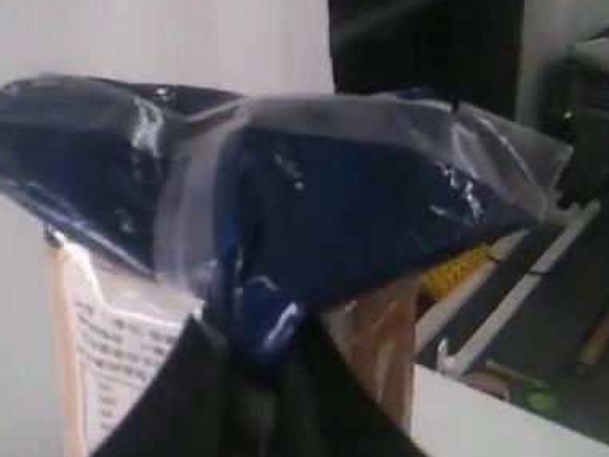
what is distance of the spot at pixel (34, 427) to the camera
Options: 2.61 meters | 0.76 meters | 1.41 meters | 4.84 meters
0.76 meters
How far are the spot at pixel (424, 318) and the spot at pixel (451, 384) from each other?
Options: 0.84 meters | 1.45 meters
1.45 meters
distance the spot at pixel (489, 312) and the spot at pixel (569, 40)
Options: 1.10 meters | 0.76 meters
1.10 meters
